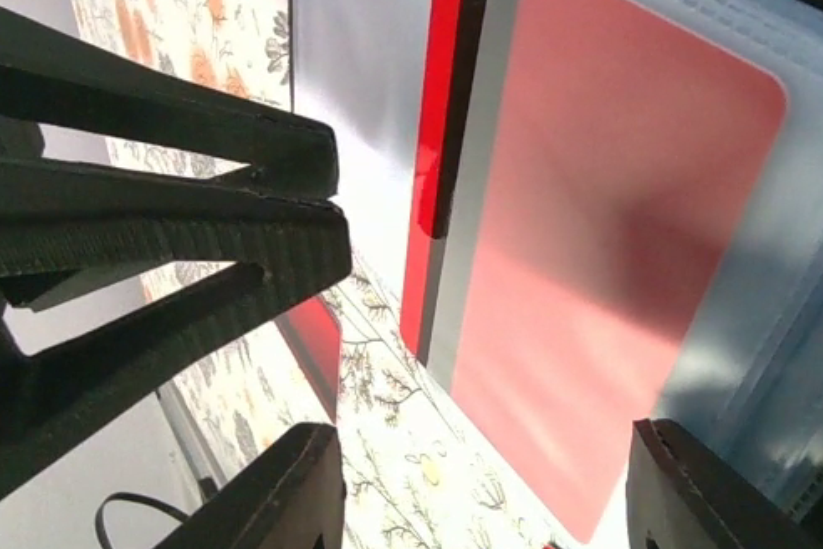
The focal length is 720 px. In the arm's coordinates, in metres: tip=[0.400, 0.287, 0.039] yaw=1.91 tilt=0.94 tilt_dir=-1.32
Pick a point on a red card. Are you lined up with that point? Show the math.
Red card: at (598, 133)
Where the gripper would land if it went straight down: (593, 408)
Gap right in the picture ≈ 0.001 m
Gap up in the picture ≈ 0.042 m
Picture right, in the arm's axes = (cos(yaw), sin(yaw)) = (cos(1.91), sin(1.91)) = (-0.333, 0.943)
Picture up, in the arm's axes = (-sin(yaw), cos(yaw)) = (-0.943, -0.333)
Move = gap right · picture right + gap up · picture up = 0.001 · (-0.333, 0.943) + 0.042 · (-0.943, -0.333) = (-0.040, -0.013) m
New position = tip + move = (0.400, 0.287) + (-0.040, -0.013) = (0.360, 0.274) m
Distance to move = √((-0.040)² + (-0.013)²) = 0.042 m
Lined up (within 0.02 m)? 0.042 ≥ 0.02, so no
